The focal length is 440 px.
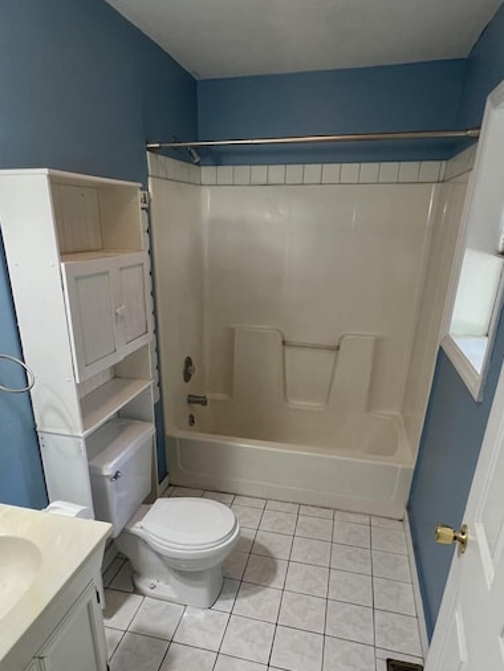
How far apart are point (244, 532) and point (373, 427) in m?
1.23

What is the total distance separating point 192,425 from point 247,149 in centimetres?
175

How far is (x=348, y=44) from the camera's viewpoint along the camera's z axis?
239 cm

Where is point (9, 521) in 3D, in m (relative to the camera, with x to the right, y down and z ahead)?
(-0.70, 0.54, 1.16)

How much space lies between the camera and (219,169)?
2.99 meters

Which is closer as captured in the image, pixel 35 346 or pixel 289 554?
pixel 35 346

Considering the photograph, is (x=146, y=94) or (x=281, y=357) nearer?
(x=146, y=94)

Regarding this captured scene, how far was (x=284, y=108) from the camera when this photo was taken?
9.29 ft

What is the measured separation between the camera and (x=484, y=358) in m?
1.47

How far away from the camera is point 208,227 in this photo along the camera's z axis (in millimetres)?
3070

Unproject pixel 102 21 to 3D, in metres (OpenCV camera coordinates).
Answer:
(-0.58, -1.16, 1.89)

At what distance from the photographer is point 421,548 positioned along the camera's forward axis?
1.99m

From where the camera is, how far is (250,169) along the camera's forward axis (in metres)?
2.96

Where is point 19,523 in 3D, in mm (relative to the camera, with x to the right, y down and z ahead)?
(-671, 544, 1154)

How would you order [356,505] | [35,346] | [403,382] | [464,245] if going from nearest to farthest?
[35,346] → [464,245] → [356,505] → [403,382]

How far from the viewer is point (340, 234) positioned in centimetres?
294

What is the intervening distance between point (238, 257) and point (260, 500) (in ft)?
5.21

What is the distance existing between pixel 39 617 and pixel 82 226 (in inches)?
54.5

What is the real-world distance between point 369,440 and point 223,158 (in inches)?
80.7

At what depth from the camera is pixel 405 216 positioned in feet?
9.31

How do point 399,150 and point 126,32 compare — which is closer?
point 126,32

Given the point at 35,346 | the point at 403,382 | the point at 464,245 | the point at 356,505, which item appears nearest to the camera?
the point at 35,346

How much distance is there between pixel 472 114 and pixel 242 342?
173 cm
